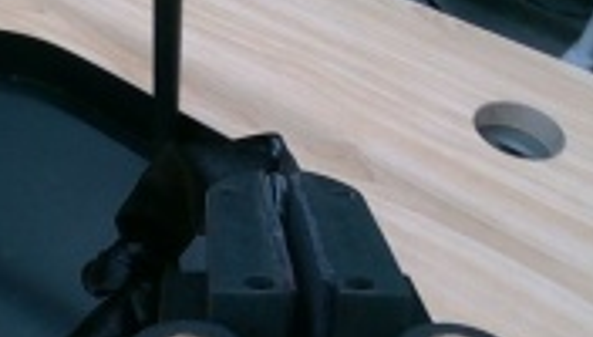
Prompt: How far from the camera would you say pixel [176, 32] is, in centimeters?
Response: Pixel [176, 32] sits about 29.2 centimeters away.

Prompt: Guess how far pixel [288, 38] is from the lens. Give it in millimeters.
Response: It's 456 millimeters away.

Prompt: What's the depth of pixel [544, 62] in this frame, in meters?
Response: About 0.472 meters from the camera.

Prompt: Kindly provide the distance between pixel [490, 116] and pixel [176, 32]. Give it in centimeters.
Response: Looks like 21.6 centimeters.

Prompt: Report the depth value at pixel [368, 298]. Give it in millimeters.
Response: Maybe 78 millimeters.

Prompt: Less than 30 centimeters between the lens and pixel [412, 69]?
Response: No.

